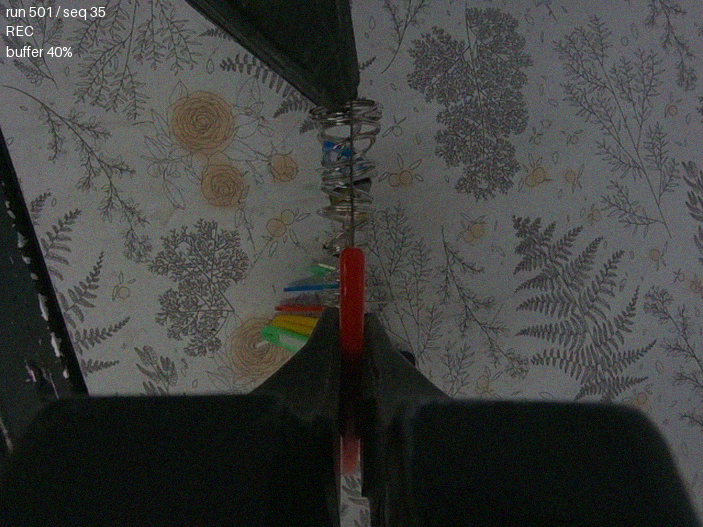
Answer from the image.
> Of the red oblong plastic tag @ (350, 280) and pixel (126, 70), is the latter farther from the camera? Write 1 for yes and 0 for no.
1
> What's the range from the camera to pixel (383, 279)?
about 11.2 inches
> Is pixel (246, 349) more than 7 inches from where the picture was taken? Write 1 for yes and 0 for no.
1
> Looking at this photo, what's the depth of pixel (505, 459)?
about 1.2 inches
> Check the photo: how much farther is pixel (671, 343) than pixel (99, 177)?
about 2.2 inches
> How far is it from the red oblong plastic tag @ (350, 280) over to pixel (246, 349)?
about 7.4 inches
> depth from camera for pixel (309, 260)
about 11.0 inches
